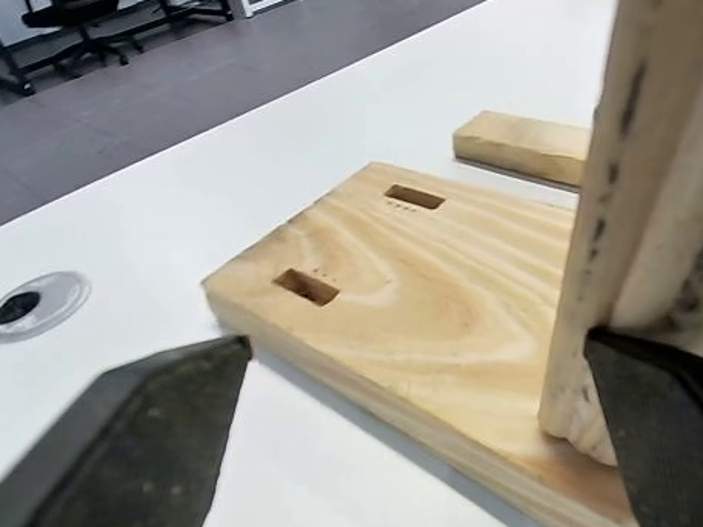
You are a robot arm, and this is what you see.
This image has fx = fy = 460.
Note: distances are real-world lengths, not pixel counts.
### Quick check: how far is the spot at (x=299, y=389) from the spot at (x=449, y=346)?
7.4 centimeters

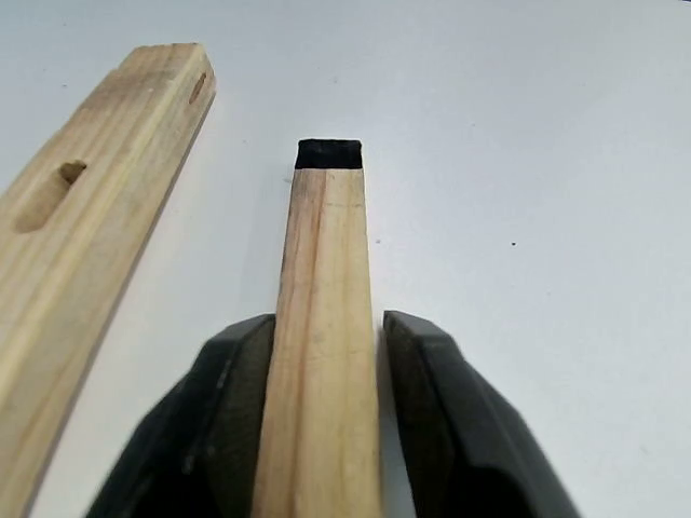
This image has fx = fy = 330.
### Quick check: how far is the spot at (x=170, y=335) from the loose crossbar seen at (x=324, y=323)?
5.4 centimeters

